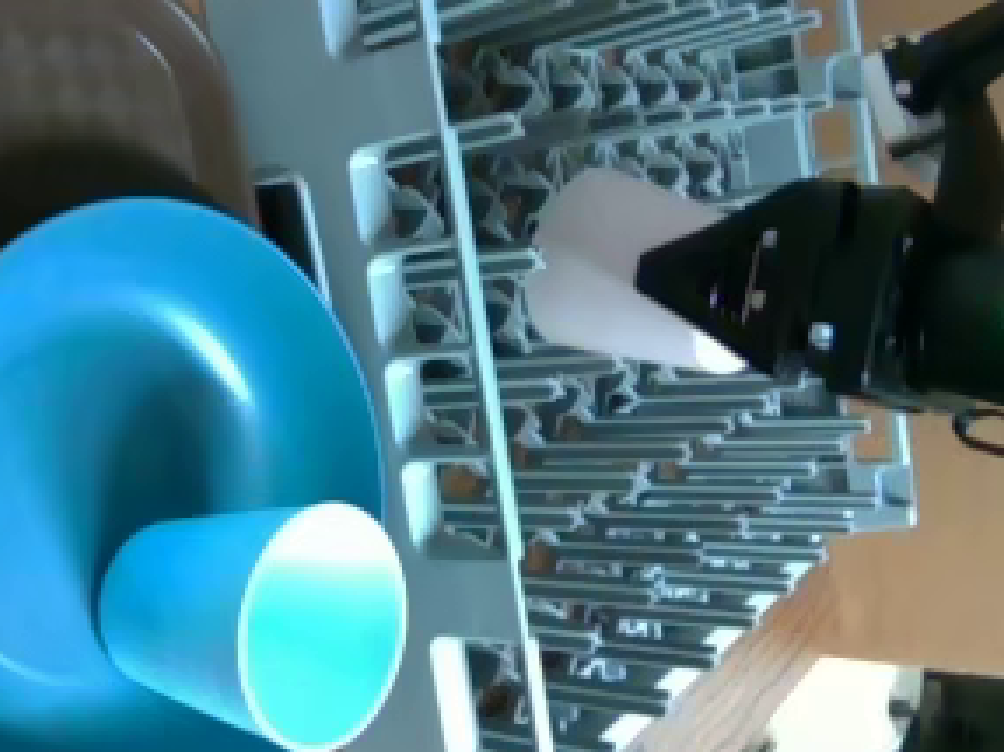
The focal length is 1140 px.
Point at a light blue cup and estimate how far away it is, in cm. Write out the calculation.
Location: (285, 638)
Edge pixels: (103, 629), (404, 629)
Size in the image = 404 − 103 = 301 px
Real size ≈ 9.9 cm
Distance from the camera = focal length × real size / size in the image = 1140 × 9.9 / 301 = 37.5 cm
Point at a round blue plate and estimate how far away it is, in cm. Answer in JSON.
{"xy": [131, 393], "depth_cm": 40.2}
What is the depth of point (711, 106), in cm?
72.8
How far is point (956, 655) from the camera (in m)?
0.903
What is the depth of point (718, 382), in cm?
70.7
